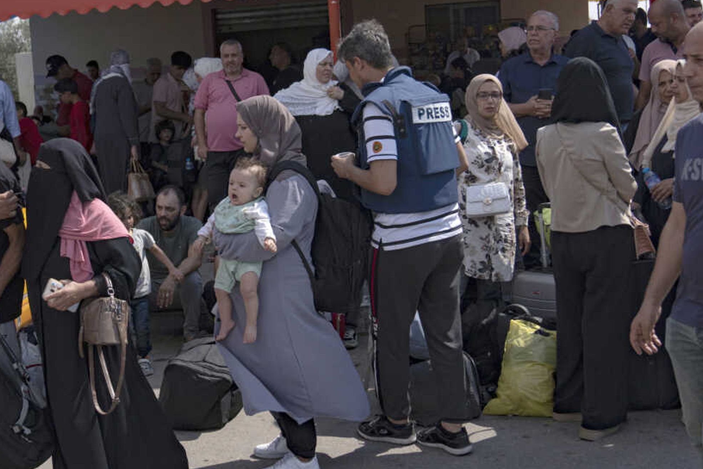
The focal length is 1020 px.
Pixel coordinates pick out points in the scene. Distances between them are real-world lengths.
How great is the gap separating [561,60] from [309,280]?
3.85 m

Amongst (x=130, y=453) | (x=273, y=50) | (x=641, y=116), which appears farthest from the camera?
(x=273, y=50)

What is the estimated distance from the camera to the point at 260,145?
488 cm

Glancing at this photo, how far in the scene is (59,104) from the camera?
11.2 meters

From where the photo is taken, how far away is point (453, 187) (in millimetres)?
5027

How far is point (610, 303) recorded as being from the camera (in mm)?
5384

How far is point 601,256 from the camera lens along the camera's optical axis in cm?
534

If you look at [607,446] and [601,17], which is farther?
[601,17]

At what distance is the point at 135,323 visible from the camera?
6.88m

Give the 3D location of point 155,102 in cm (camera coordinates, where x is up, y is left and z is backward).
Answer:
(142, 211, -1079)

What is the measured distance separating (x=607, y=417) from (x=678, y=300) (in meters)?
1.83

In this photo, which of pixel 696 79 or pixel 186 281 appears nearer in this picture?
pixel 696 79

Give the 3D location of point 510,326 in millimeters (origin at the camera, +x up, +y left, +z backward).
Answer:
(-521, -896, -5999)

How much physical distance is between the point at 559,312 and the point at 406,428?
103cm

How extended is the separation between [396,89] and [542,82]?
11.0 feet

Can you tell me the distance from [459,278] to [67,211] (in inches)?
78.0

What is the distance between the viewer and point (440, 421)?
521cm

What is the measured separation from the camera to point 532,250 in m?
7.27

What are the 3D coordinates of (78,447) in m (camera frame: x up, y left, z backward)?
(-0.90, 1.15, -4.23)

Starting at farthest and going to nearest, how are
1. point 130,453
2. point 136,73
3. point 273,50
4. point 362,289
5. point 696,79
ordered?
point 136,73
point 273,50
point 362,289
point 130,453
point 696,79

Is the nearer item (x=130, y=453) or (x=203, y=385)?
(x=130, y=453)

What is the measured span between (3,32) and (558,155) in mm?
42557

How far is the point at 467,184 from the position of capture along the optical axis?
6.21 metres
